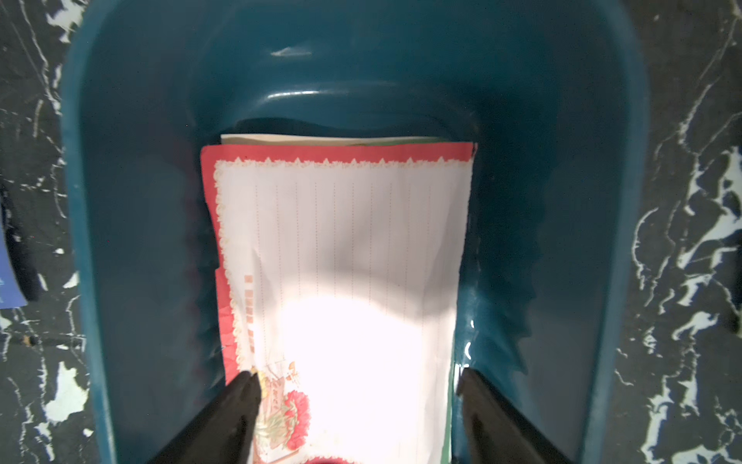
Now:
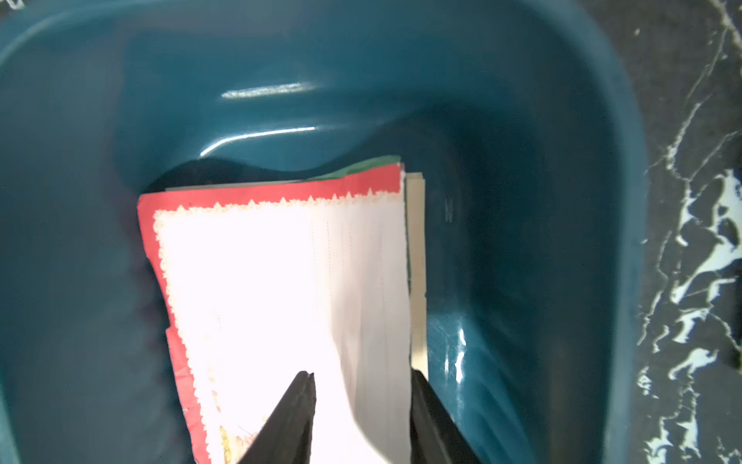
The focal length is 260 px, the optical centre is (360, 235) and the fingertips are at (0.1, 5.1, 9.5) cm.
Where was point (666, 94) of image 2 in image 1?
[680, 75]
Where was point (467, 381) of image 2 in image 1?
[477, 334]
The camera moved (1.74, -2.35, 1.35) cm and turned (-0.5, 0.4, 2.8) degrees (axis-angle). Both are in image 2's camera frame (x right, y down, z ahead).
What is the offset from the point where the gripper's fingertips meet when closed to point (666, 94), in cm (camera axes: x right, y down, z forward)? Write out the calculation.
Match in image 1: (680, 75)
Lens distortion: small, but non-square pixels can throw off triangulation
Depth by eye: about 11.2 cm
Right of the camera: about 13.2 cm
Down from the camera: about -5.7 cm
Offset = (right, down, depth) - fingertips = (13.2, -5.7, 11.2) - (0.1, 5.1, 9.5) = (13.1, -10.8, 1.7) cm
If I closed now, would that point be between the fingertips? no
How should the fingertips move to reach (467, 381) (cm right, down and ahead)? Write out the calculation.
Match in image 1: (477, 334)
Lens distortion: small
Without the rotation = (477, 334) rotated by (0.5, -0.4, -2.8) degrees = (479, 325)
Parallax in y = 325 - 381 = -56 px
Pixels from centre = 325 - 235 = 90 px
Depth = (focal length * move down - pixels from centre * move ahead) / parallax = (260 * (-2.35) - 90 * 1.35) / (-56) = (-611 - 121.5) / (-56) = -732.5 / (-56) = 13.1 cm
Right of the camera: about 5.4 cm
Down from the camera: about 6.9 cm
Offset = (right, down, depth) - fingertips = (5.4, 6.9, 13.1) - (0.1, 5.1, 9.5) = (5.3, 1.8, 3.6) cm
If I closed now, would that point be between the fingertips? no
